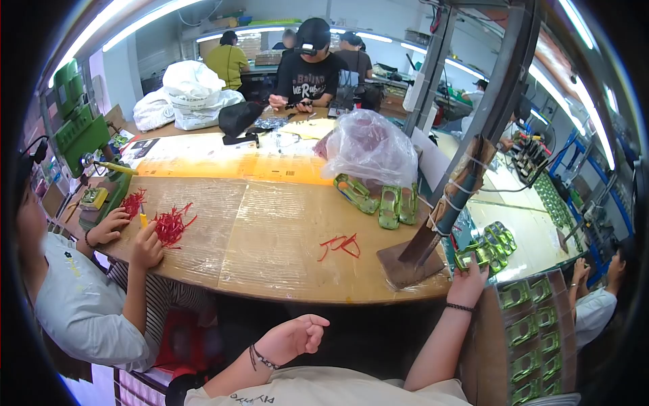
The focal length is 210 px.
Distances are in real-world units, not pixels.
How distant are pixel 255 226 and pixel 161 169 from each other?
0.473m

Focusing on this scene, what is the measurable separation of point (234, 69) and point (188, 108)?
54.96 inches

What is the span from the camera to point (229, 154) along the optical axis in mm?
620

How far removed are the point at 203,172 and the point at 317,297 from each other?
1.655 feet

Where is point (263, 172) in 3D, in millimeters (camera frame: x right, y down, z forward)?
(-202, -112, 580)

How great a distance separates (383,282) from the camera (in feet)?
1.328

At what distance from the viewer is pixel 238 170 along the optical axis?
577mm

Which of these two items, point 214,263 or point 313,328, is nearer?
point 313,328

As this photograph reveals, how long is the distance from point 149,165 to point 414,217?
95.0cm

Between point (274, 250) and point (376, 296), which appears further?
point (274, 250)

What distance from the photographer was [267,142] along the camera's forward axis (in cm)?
68.3

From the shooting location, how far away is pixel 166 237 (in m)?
0.394

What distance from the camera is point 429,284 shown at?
41.1cm

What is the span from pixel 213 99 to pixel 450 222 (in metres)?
0.877

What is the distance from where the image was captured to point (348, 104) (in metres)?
0.704

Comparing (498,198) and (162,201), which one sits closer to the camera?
(162,201)

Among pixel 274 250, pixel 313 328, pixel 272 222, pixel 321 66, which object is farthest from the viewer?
pixel 321 66

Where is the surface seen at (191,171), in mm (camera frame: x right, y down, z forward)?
(-457, -128, 553)

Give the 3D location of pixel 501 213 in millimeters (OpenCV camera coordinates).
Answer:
(661, 13, 620)

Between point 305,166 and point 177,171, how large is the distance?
0.442 meters

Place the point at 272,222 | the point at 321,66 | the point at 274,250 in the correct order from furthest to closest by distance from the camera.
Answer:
the point at 321,66
the point at 272,222
the point at 274,250

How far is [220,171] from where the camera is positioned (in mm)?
565

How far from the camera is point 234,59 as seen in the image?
1448 mm
